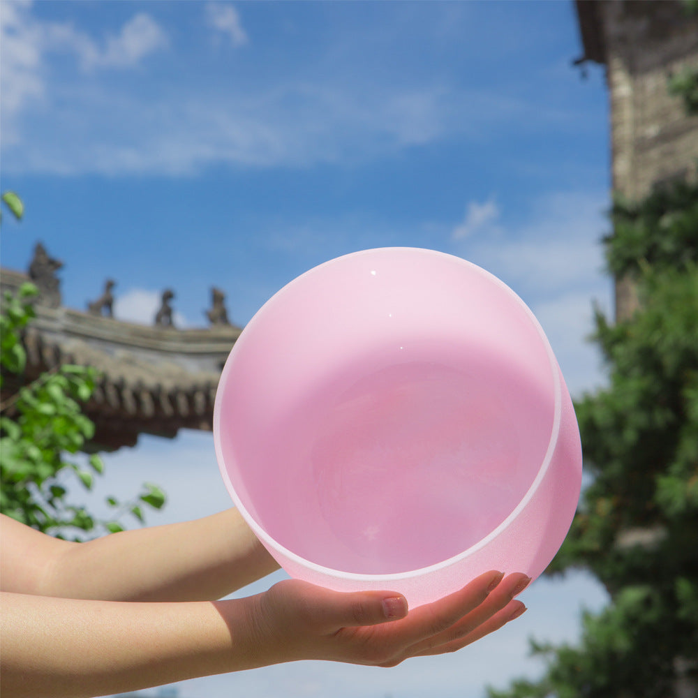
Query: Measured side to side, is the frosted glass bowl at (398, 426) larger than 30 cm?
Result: no
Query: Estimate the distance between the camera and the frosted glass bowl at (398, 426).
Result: The frosted glass bowl at (398, 426) has a depth from the camera of 77.5 cm.
